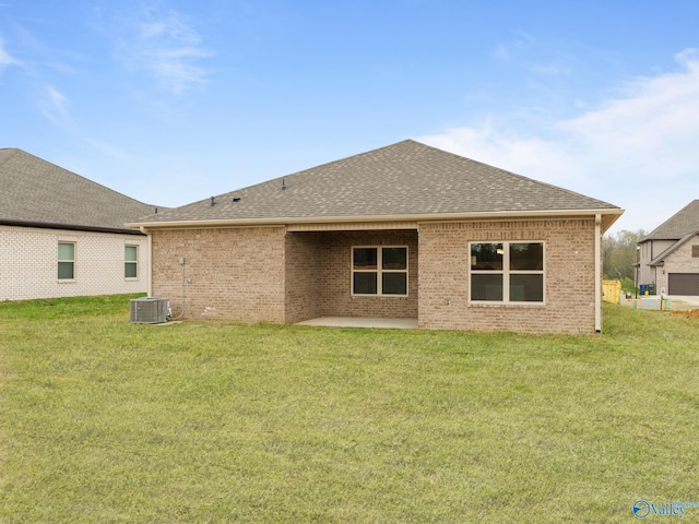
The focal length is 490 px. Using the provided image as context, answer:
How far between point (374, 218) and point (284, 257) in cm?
283

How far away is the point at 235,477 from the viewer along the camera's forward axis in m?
3.94

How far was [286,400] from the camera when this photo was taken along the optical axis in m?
6.24

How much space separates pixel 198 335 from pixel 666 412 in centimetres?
925

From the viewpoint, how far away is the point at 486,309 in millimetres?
12227

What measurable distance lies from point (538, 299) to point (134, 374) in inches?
357

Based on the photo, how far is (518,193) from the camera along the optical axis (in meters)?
12.6

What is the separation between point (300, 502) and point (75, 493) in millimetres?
1693

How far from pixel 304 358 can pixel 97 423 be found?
410cm

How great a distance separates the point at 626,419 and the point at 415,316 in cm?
977

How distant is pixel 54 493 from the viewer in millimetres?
3652

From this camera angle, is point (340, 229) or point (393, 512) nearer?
point (393, 512)

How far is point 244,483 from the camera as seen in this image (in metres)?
3.84

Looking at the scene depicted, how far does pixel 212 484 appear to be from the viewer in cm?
383

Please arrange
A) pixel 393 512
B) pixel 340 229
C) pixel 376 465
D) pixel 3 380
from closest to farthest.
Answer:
pixel 393 512 → pixel 376 465 → pixel 3 380 → pixel 340 229

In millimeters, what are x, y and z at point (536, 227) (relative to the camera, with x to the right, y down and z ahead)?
(4514, -829, 11844)

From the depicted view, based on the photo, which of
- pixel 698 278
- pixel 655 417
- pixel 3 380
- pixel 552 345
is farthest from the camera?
pixel 698 278

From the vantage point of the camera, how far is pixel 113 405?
599 centimetres

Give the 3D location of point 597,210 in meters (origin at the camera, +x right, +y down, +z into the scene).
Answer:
(5.58, -1.17, 11.04)

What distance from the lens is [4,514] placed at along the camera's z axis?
3350 millimetres

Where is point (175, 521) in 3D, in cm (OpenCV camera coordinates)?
(-116, 173, 327)

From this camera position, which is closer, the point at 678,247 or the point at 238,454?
the point at 238,454

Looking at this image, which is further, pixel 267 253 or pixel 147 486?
pixel 267 253
